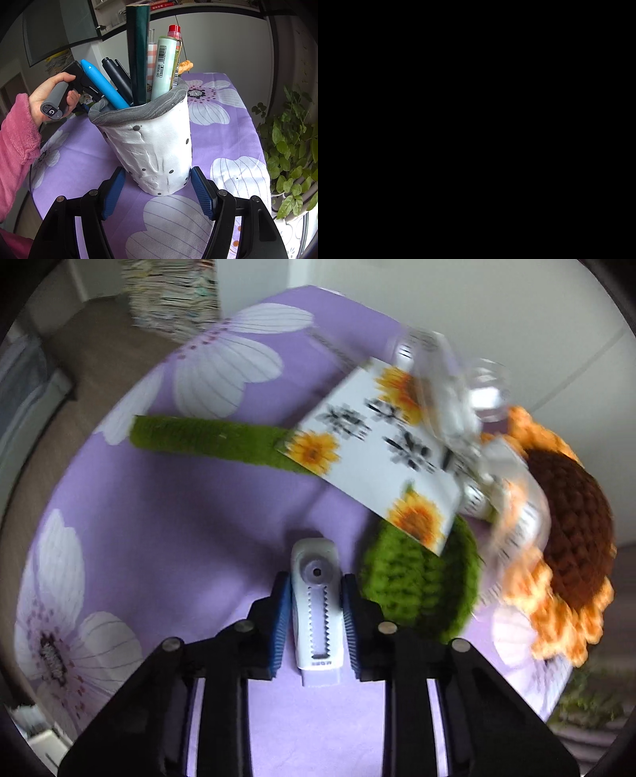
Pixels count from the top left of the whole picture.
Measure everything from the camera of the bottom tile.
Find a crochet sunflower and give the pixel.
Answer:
(564,530)

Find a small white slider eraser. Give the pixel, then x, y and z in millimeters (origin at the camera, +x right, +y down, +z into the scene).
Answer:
[318, 617], at (-1, 48, 113)

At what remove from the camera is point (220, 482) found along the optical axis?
0.433 feet

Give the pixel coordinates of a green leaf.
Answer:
[421, 590]

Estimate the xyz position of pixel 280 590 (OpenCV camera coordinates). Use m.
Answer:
(-0.017, 0.031, 0.104)

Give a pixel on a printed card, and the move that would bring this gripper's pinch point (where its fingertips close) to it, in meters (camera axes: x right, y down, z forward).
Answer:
(377,450), offset (0.029, -0.069, -0.015)

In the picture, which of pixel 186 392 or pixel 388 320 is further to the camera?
pixel 388 320

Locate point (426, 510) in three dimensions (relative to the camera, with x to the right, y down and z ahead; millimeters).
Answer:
(50, -4, 108)

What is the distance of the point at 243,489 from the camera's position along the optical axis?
0.436 feet

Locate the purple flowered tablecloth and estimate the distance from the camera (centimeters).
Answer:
(179, 530), 12.2 centimeters

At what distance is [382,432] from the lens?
12.0 cm

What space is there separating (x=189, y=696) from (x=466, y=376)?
0.193 meters

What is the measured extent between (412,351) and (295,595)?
0.488 feet

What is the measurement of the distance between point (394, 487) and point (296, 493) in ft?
0.181

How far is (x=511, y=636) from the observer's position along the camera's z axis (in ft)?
0.450

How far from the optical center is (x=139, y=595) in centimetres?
10.9

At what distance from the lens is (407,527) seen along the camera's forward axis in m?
0.104

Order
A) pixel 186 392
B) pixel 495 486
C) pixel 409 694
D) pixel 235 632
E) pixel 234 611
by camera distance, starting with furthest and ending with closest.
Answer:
pixel 186 392, pixel 234 611, pixel 495 486, pixel 235 632, pixel 409 694

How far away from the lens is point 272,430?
11.8cm

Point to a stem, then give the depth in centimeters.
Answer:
[207,443], 11.7 centimeters

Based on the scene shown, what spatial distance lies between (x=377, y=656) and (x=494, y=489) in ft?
0.303

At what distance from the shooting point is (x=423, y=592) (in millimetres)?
117

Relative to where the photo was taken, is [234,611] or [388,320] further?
[388,320]
